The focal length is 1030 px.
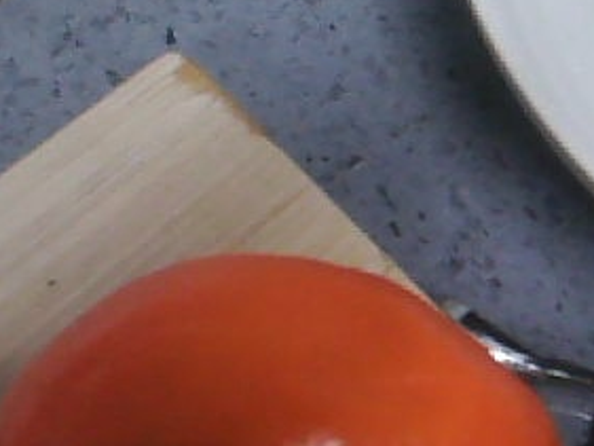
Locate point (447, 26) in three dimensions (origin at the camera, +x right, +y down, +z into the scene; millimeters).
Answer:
(28, -37, 196)

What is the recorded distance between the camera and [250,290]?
10.1 centimetres

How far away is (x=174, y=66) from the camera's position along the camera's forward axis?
0.171 meters

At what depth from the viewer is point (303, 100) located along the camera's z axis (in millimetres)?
188

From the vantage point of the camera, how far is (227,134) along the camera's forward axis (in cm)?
16.8

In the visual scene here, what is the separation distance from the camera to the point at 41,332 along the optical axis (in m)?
0.157

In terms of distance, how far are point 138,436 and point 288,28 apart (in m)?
0.117

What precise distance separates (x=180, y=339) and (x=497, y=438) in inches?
1.22

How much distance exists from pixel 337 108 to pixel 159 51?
0.034m

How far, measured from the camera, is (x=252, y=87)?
188 mm

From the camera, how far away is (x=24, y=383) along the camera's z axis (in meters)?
0.103

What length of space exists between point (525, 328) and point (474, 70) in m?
0.050

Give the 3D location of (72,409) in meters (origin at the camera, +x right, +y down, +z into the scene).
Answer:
(-0.021, 0.017, 0.094)

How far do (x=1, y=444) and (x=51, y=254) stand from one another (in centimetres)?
6.4

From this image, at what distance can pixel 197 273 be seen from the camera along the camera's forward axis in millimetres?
106

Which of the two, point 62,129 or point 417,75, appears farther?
point 417,75

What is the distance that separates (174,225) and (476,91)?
6.4 centimetres

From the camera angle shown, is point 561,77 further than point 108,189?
Yes

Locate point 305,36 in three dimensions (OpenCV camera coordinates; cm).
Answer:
(0.2, -3.4, 19.2)

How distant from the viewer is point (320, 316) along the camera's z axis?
0.098 meters
